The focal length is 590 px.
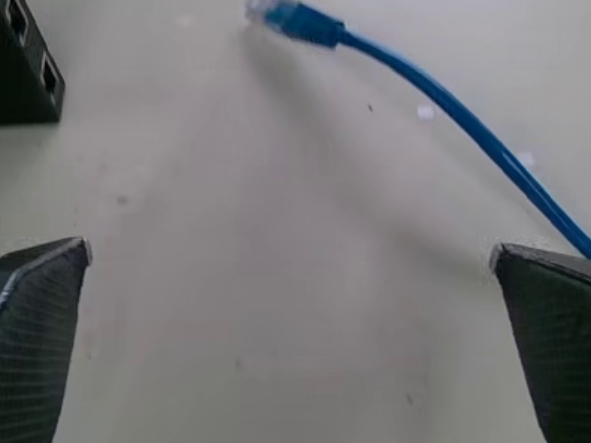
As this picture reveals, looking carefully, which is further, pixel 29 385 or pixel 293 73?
pixel 293 73

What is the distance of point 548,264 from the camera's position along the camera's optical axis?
89 mm

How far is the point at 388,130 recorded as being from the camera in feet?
0.66

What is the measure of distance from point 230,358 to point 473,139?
0.328ft

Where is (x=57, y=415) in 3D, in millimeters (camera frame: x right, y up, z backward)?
(-35, -29, -82)

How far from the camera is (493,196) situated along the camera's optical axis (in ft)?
0.62

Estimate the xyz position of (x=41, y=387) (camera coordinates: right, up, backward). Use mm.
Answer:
(-34, -22, -75)

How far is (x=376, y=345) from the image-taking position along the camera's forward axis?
15.8cm

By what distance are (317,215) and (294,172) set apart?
0.02 metres

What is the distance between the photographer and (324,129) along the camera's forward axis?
0.20 meters

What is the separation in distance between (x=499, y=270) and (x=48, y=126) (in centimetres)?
16.2

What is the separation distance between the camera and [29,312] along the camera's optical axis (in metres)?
0.07

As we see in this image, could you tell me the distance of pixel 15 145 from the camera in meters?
0.20

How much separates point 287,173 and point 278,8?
6.4cm

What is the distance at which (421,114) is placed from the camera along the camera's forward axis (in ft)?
0.67

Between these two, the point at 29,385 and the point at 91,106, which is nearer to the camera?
the point at 29,385

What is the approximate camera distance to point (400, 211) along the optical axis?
0.19 meters

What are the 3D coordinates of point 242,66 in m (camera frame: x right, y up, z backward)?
(-0.020, 0.057, -0.217)

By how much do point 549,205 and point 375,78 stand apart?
7.3cm

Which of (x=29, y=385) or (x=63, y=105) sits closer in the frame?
(x=29, y=385)

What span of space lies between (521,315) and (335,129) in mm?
117
